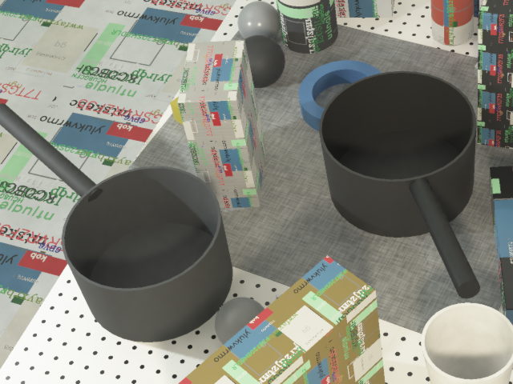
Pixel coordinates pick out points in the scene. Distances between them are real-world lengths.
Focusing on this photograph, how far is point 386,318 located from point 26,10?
2001 mm

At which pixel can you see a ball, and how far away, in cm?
[264, 60], 137.2 cm

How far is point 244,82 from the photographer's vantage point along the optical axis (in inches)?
47.79

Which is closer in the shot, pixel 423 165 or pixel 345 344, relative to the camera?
pixel 345 344

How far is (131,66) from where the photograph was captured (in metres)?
2.706

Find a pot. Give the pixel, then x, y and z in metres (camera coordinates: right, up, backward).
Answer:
(139,244), at (-0.133, -0.060, -1.268)

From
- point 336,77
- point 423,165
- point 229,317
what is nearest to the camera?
point 229,317

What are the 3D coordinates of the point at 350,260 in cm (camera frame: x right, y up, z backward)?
(10.3, -7.5, -121.5)

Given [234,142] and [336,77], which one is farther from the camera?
[336,77]

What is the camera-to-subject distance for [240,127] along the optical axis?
1189 mm

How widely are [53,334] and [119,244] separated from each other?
0.430 ft

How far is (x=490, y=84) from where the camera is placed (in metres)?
1.226

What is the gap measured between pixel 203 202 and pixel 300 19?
0.315 m

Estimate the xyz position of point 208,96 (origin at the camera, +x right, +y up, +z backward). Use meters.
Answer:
(-0.051, 0.101, -1.168)

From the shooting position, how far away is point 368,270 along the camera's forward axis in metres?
1.202

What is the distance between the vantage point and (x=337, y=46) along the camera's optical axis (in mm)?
1453

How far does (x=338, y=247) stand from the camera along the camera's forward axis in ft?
4.032

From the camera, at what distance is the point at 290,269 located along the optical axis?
121.8 centimetres

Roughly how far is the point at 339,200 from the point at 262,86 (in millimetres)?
231
